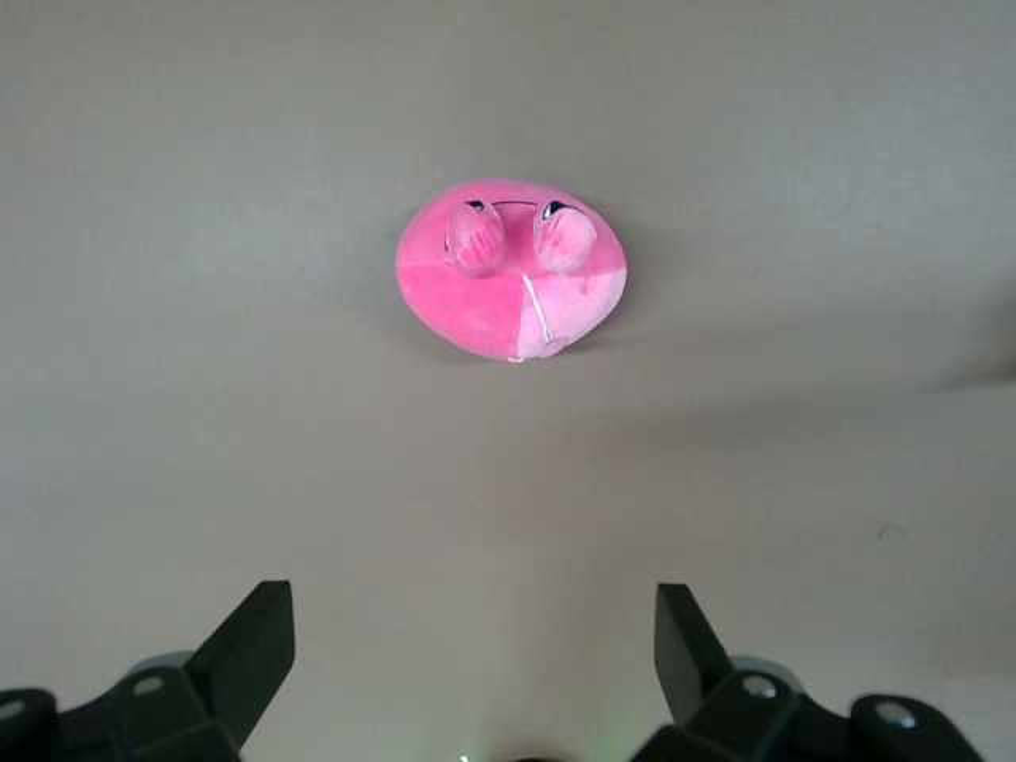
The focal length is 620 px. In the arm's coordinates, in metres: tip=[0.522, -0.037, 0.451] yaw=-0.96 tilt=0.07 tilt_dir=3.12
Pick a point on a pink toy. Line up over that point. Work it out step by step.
Pink toy: pixel (510, 265)
Spot straight below the gripper: (520, 386)
Offset right in the picture: about -0.002 m
Offset up in the picture: about 0.109 m
Picture right, in the arm's axes = (cos(yaw), sin(yaw)) = (cos(-0.96), sin(-0.96)) = (0.574, -0.819)
Picture up, in the arm's axes = (-sin(yaw), cos(yaw)) = (0.819, 0.574)
Move = offset right * picture right + offset up * picture up = -0.002 * (0.574, -0.819) + 0.109 * (0.819, 0.574) = (0.088, 0.064) m
Target = tip + move = (0.522, -0.037) + (0.088, 0.064) = (0.610, 0.027) m
Length of the move = sqrt(0.088^2 + 0.064^2) = 0.109 m
Lined up before moving (within 0.02 m)? 0.109 >= 0.02, so no
